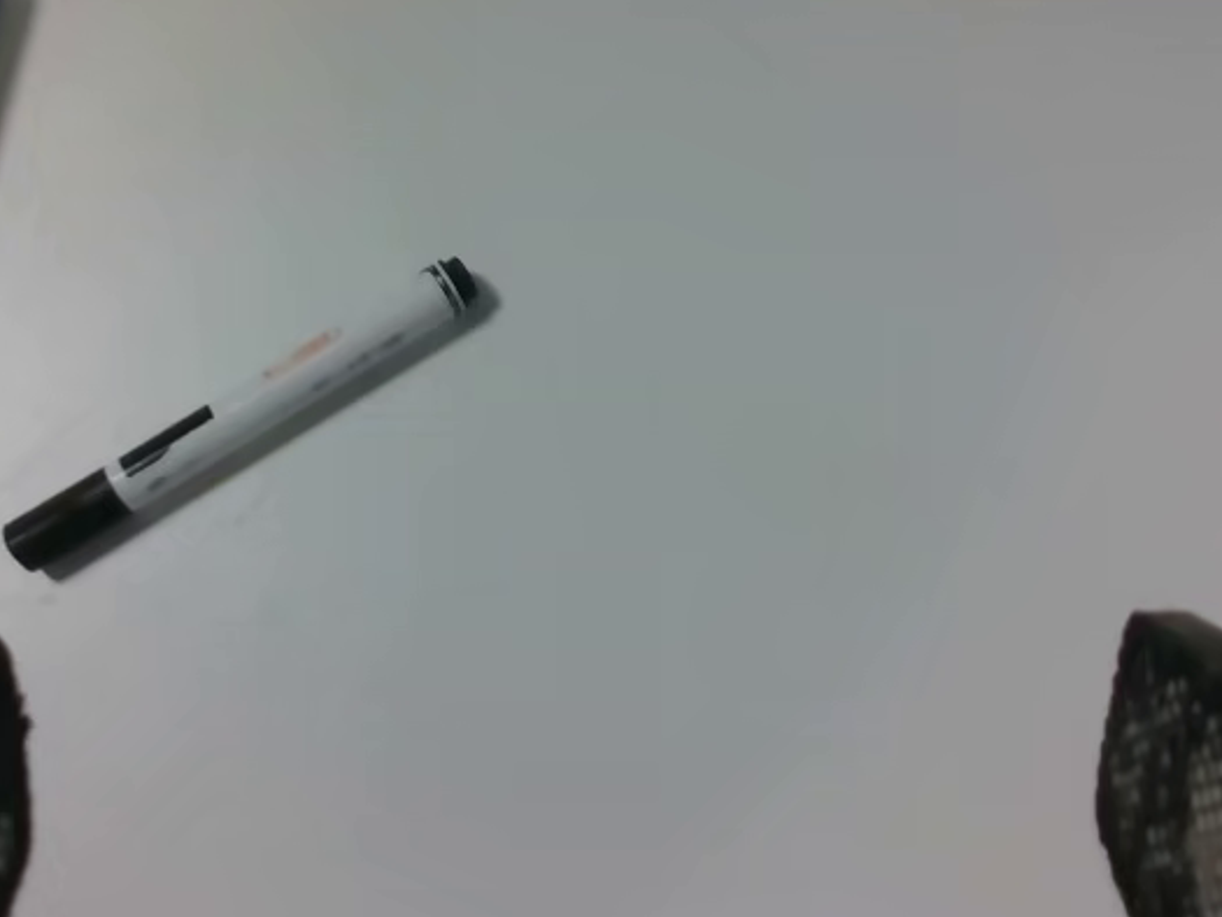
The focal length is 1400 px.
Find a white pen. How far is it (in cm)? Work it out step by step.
Position in the image: (338, 354)
Opposite edges: (12, 555), (471, 275)
Apparent span = sqrt((471 - 12)^2 + (555 - 275)^2) = 538 px
True span ≈ 14.3 cm
Depth = focal length * true span / apparent span = 1400 * 14.3 / 538 = 37.2 cm
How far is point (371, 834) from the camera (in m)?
0.358
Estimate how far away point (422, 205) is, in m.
0.407
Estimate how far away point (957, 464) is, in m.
0.376
